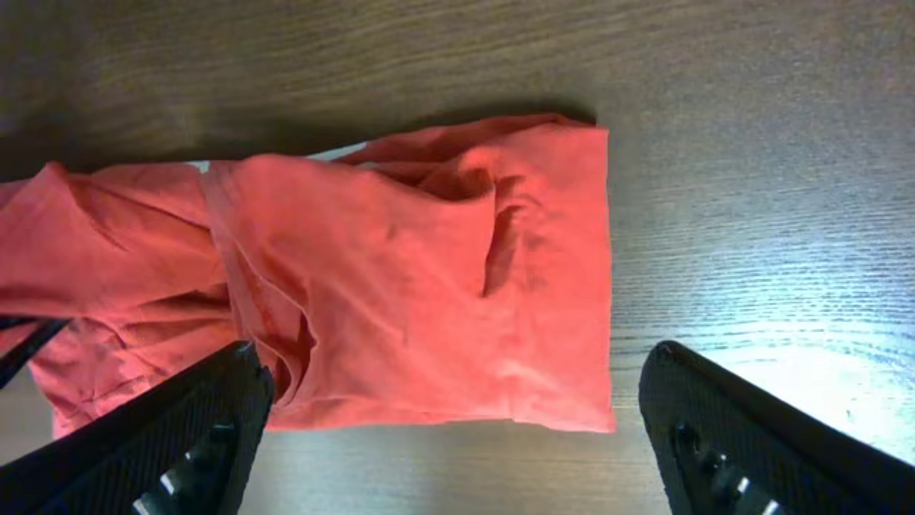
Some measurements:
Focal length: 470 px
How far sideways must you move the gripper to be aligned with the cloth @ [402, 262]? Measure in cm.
2.5 centimetres to the left
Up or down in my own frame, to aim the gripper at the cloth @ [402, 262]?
down
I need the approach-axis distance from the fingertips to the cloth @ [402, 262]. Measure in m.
0.132 metres
